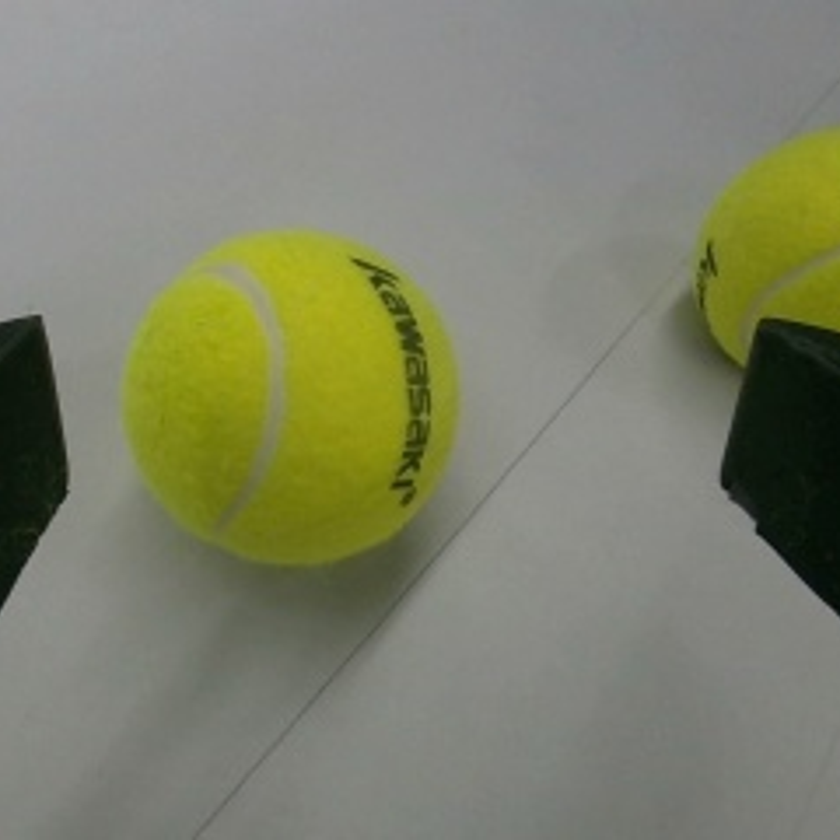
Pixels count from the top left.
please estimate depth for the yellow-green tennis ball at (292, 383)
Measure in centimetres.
I'd say 12.6 cm.
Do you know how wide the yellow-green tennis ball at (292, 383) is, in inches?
I'd say 2.4 in.
